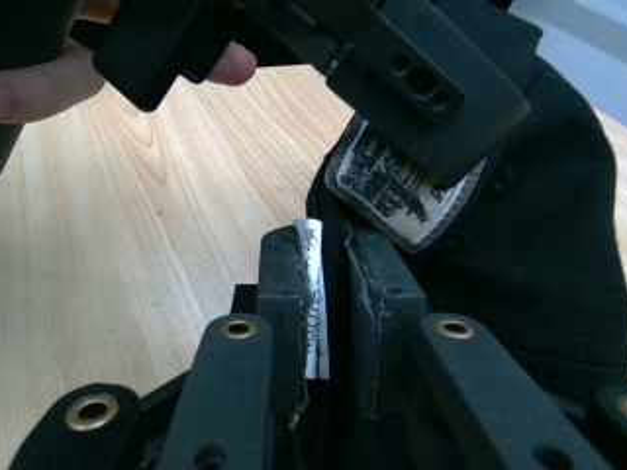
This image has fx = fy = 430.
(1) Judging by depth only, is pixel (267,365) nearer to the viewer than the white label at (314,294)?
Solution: Yes
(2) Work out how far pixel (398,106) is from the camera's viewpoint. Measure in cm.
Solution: Estimated at 7.1 centimeters.
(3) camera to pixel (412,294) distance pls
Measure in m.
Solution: Roughly 0.076 meters.
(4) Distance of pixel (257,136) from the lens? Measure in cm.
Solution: Looks like 32.0 centimeters.
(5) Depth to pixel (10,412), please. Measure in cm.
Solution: Pixel (10,412) sits about 15.7 centimeters away.
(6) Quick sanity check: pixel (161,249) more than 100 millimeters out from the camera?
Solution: Yes
